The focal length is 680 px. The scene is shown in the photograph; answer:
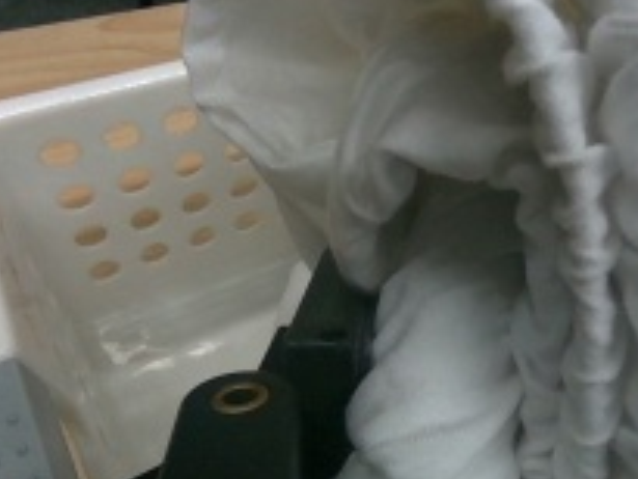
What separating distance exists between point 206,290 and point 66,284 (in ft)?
0.14

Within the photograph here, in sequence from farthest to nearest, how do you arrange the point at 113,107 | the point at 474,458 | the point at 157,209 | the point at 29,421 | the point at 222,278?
the point at 222,278, the point at 157,209, the point at 113,107, the point at 29,421, the point at 474,458

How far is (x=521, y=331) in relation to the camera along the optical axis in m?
0.07

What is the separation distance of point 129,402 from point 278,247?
67 mm

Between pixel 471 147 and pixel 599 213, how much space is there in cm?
1.6

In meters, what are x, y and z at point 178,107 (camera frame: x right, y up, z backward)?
(-0.035, 0.034, -0.184)

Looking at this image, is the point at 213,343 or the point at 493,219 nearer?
the point at 493,219

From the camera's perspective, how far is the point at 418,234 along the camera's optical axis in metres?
0.08

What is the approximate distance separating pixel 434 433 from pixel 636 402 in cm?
2.1

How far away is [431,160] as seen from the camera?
72 mm

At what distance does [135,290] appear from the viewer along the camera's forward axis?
8.71 inches

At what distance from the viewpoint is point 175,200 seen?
0.20m

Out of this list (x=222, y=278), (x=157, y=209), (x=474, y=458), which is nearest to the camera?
(x=474, y=458)

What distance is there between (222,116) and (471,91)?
0.122 ft

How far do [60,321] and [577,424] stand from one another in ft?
0.52

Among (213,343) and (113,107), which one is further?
(213,343)

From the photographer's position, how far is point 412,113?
7.4cm

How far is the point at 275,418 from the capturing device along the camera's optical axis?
0.07 meters

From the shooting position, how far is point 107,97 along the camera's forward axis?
6.86 inches

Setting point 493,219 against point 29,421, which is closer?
point 493,219

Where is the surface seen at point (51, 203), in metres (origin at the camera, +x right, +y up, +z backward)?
(-0.067, 0.009, -0.187)

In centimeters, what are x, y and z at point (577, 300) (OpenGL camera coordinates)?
(2.5, -0.6, -6.1)

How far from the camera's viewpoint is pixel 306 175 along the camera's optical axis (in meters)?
0.09
